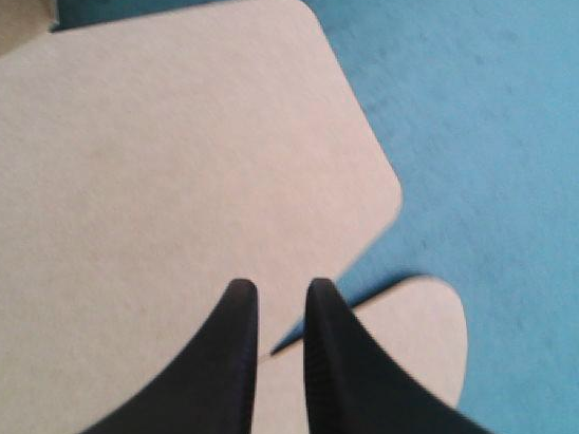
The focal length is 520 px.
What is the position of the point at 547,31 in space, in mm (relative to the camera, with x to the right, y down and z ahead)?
(139, -100, 281)

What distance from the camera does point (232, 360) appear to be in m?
0.085

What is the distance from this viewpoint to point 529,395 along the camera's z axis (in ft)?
0.967

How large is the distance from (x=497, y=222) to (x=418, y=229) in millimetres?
43

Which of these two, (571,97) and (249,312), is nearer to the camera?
(249,312)

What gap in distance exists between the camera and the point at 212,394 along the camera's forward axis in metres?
0.075

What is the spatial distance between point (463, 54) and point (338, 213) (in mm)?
109

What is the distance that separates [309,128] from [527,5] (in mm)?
139

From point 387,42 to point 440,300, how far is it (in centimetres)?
13.8

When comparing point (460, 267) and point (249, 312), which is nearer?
point (249, 312)

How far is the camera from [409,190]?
276 mm

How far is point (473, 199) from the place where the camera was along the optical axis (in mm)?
282

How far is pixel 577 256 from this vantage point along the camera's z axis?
11.51 inches

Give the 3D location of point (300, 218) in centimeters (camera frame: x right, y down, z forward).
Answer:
(0.5, 0.0, 25.5)

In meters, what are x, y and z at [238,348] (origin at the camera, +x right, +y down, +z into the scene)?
(-0.009, 0.022, 0.089)

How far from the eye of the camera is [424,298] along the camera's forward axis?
282 millimetres

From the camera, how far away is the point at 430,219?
27.9cm

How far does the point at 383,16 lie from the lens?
0.267m

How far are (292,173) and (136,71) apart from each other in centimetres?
8.8

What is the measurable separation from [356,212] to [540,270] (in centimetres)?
10.9
